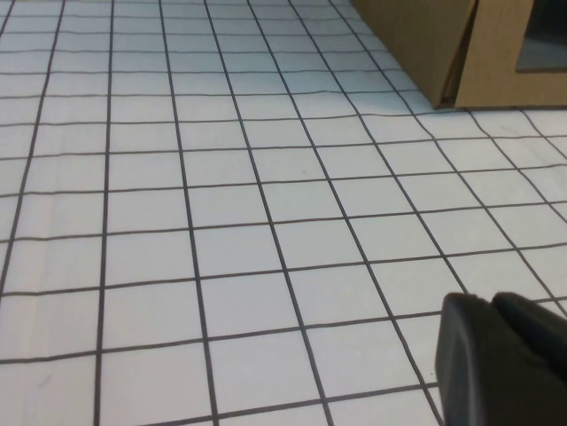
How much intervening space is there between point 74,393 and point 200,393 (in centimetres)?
5.1

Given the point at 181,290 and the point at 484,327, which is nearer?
the point at 484,327

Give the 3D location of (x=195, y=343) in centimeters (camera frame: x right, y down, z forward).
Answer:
(-4.1, 5.8, 24.8)

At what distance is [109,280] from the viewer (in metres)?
0.271

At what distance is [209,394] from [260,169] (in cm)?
16.3

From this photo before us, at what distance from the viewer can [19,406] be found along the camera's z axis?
218 millimetres

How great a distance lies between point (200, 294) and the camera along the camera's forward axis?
27.0 centimetres

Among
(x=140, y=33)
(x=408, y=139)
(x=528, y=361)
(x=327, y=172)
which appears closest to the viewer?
(x=528, y=361)

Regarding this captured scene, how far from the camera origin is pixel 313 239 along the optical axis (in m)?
0.307

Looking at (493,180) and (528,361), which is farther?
(493,180)

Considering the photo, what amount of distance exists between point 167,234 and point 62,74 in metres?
0.200

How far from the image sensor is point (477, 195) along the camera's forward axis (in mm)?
354

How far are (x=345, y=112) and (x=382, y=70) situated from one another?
0.282 feet

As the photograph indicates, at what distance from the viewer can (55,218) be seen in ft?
0.986

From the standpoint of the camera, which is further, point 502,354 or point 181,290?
point 181,290

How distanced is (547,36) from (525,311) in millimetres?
371

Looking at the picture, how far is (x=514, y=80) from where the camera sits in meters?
0.422

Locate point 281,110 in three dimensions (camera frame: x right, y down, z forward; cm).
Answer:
(-0.3, -8.2, 41.1)

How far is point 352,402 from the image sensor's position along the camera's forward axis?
9.20 inches

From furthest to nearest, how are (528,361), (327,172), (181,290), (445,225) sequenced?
1. (327,172)
2. (445,225)
3. (181,290)
4. (528,361)

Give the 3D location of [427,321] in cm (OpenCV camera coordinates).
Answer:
(7.1, 5.2, 27.1)

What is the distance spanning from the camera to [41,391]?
8.82 inches

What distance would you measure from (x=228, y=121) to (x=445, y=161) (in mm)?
158
